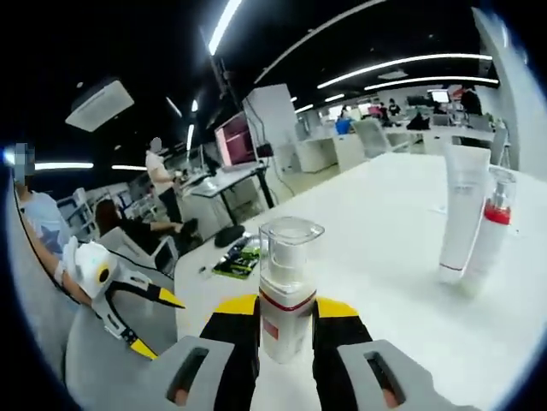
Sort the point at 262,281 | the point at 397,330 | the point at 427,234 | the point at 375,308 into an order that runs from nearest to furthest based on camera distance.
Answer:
the point at 262,281 < the point at 397,330 < the point at 375,308 < the point at 427,234

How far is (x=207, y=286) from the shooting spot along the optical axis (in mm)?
334

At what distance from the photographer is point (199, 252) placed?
48.0cm

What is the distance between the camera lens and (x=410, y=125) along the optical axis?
1779mm

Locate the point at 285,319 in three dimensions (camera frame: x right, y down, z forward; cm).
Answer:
(0.1, 6.0, 9.1)

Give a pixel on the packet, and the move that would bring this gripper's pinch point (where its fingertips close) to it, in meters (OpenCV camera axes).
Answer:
(239, 257), offset (-0.114, 0.042, 0.269)

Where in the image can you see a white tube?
(461,210)

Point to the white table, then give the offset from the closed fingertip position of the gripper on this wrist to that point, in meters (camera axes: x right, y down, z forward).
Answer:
[385, 257], offset (0.160, 0.017, 0.141)

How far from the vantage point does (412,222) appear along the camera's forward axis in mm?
319

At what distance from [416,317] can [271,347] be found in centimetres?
18.3

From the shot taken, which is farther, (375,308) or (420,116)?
(420,116)

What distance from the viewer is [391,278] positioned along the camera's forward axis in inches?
8.91

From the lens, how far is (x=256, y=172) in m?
0.700

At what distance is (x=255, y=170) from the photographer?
689mm

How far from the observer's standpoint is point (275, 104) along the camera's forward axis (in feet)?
12.606

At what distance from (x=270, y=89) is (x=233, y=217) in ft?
12.251

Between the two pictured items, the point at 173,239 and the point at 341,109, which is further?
the point at 341,109

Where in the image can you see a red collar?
(497, 214)

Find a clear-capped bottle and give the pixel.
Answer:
(286, 287)

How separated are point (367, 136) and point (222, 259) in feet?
6.209

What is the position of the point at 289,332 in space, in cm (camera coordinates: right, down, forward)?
(0.3, 7.3, 9.5)

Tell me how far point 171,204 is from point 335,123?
277.8cm
